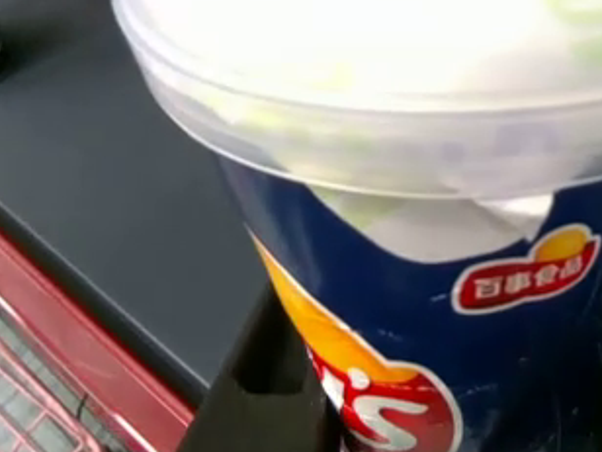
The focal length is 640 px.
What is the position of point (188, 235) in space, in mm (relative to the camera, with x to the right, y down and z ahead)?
(-48, 5, 304)

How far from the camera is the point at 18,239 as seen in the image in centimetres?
33.5

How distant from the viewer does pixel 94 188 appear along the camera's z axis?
33.1 centimetres

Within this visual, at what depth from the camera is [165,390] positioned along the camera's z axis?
268 millimetres

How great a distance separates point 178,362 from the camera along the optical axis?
0.871ft

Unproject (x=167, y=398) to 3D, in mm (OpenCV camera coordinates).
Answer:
(-50, 68, 266)

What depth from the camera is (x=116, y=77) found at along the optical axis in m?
0.382

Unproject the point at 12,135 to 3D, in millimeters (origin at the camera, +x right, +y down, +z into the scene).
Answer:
(-145, -46, 363)

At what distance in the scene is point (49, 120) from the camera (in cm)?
36.7

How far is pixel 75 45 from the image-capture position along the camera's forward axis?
40.5 cm

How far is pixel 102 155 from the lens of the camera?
1.129 ft

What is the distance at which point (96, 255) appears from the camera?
0.304 meters

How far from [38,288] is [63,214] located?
0.116 ft
